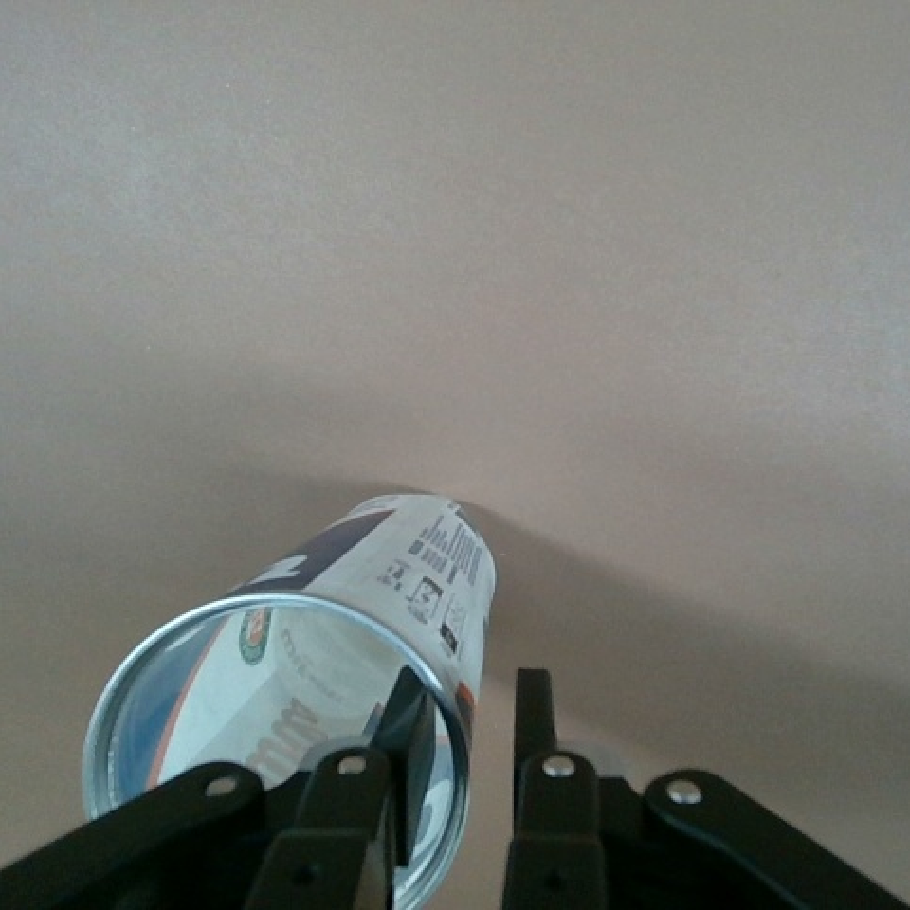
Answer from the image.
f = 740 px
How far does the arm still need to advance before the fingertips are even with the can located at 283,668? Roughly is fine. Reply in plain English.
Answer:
Measured along the approach axis, the fingertips are short of the can located at 283,668 by 0.06 m.
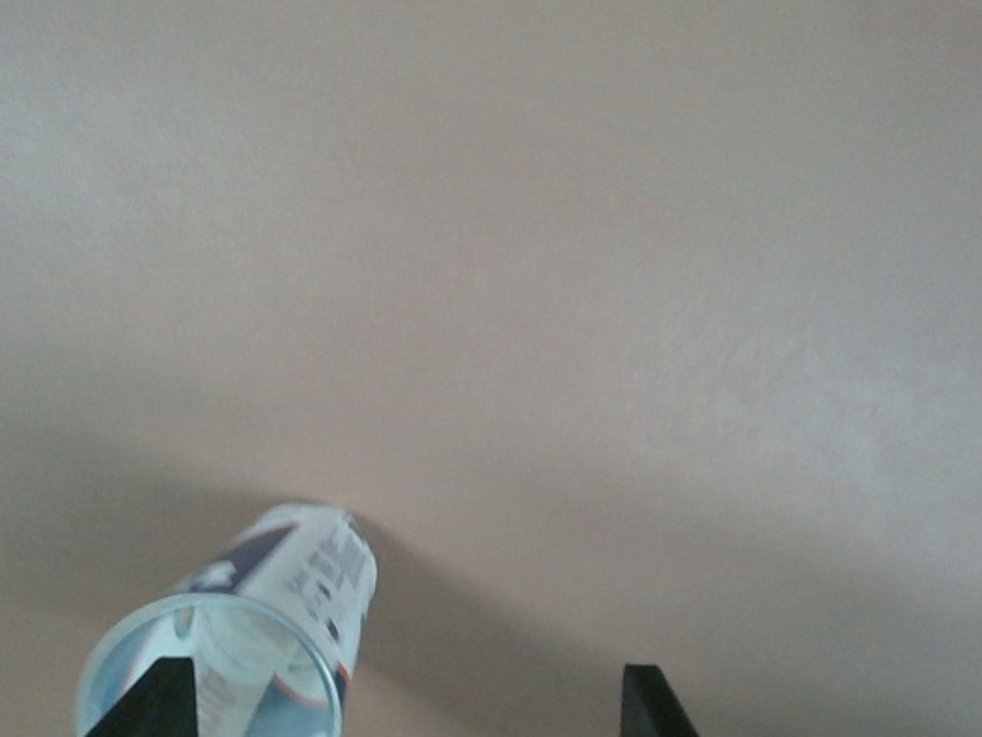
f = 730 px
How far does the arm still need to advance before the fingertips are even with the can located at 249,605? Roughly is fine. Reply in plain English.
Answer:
Measured along the approach axis, the fingertips are short of the can located at 249,605 by 0.08 m.
